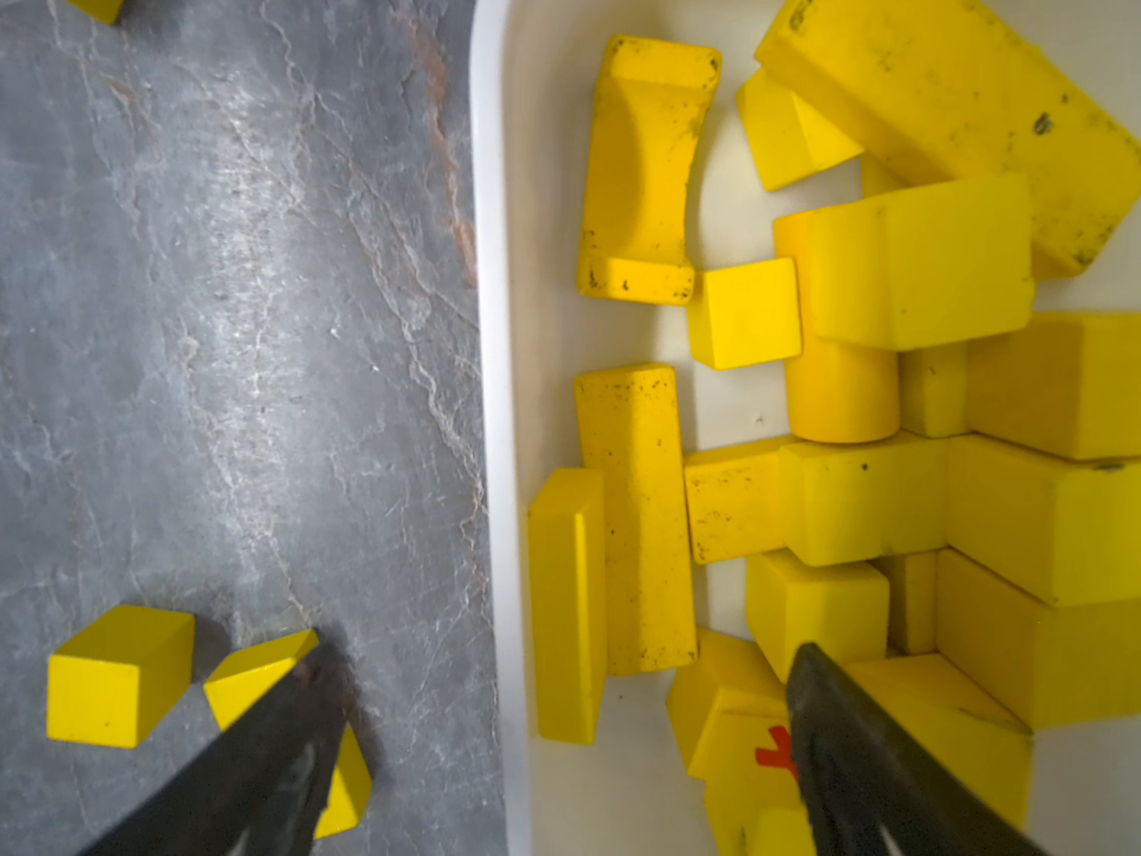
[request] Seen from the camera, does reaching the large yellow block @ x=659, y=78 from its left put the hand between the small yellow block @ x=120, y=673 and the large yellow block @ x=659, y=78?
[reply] Yes.
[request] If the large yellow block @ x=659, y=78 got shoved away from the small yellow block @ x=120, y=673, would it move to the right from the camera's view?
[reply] Yes.
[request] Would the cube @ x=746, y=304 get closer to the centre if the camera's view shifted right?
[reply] Yes.
